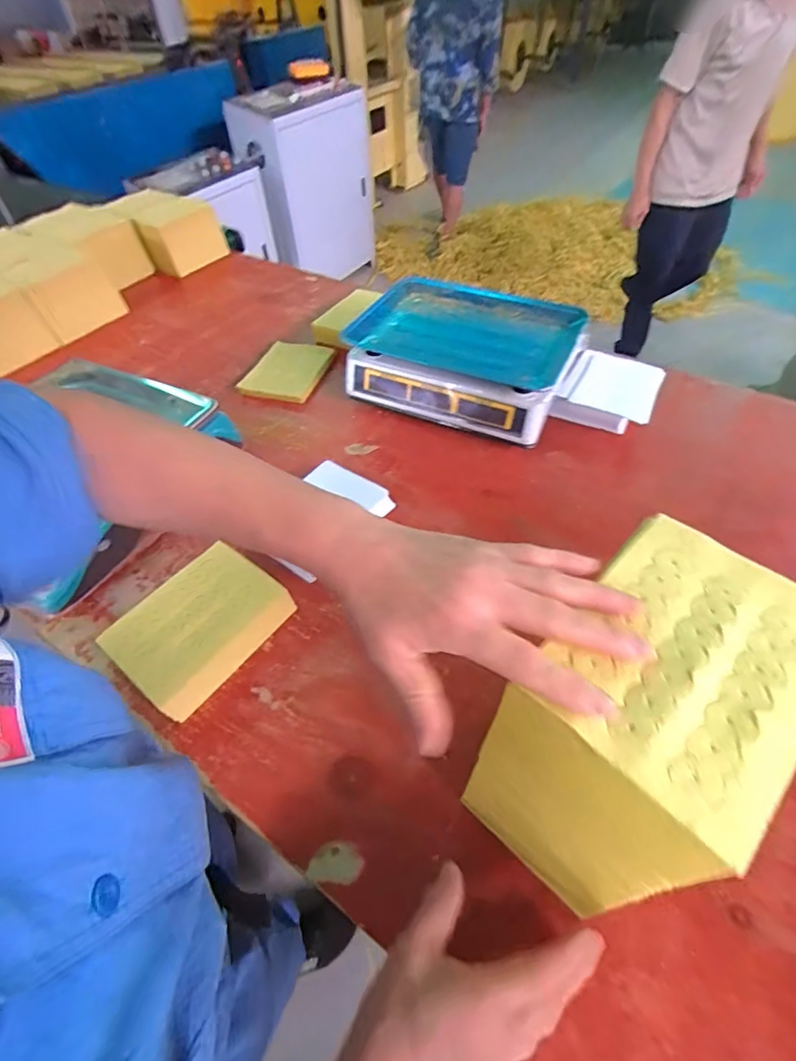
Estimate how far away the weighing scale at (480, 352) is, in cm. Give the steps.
Edges: (344, 329), (559, 384)
True span: about 37.7 cm
Span in pixels = sqrt((559 - 344)^2 + (384 - 329)^2) = 222 px
Focal length: about 480 px
Distance = focal length * true span / span in pixels = 480 * 37.7 / 222 = 81.5 cm
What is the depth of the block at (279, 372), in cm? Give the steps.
Edges: (235, 387), (334, 350)
True span: about 18.9 cm
Span in pixels = sqrt((334 - 235)^2 + (387 - 350)^2) = 106 px
Distance = focal length * true span / span in pixels = 480 * 18.9 / 106 = 85.6 cm
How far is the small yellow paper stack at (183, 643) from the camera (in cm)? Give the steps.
Edges: (255, 565), (135, 687)
True span: about 18.5 cm
Span in pixels = sqrt((255 - 135)^2 + (687 - 565)^2) = 171 px
Distance = focal length * true span / span in pixels = 480 * 18.5 / 171 = 51.9 cm
